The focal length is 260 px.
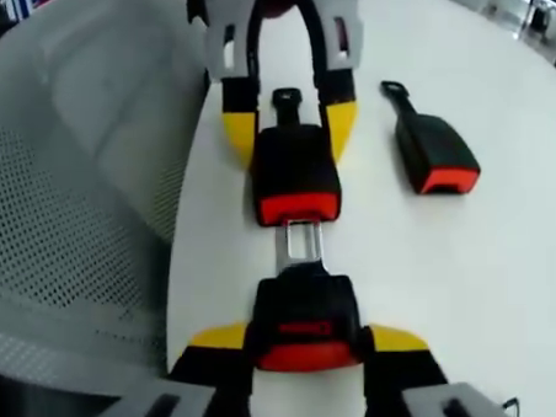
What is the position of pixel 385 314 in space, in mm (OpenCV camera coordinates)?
(59, 59, 127)

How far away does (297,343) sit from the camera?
0.334ft

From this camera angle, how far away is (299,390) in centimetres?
10.9

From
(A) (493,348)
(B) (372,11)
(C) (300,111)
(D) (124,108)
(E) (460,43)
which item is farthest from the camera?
(B) (372,11)

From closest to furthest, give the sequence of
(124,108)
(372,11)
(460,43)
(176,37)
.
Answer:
(124,108) → (176,37) → (460,43) → (372,11)

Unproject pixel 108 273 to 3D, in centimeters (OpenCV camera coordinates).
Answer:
(-10.1, 3.8, 12.7)

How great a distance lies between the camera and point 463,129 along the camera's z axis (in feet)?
0.689

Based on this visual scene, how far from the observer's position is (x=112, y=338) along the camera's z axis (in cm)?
11.0

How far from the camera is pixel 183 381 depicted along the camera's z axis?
0.063m

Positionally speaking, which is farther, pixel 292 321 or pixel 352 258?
pixel 352 258

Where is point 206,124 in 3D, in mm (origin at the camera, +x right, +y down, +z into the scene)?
(-68, -78, 228)

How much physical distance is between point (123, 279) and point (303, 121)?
188 mm

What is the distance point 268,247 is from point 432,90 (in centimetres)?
27.2

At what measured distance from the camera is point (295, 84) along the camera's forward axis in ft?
0.846

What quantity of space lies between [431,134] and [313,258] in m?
0.126

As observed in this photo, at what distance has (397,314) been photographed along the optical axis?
12.7cm

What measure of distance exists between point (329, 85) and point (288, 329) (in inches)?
5.42

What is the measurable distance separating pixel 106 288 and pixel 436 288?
19.5 cm

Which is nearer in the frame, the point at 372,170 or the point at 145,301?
the point at 145,301

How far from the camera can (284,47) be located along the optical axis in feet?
1.062

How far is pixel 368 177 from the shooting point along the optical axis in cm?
18.0

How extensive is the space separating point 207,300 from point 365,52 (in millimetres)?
364

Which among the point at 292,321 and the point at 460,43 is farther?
the point at 460,43
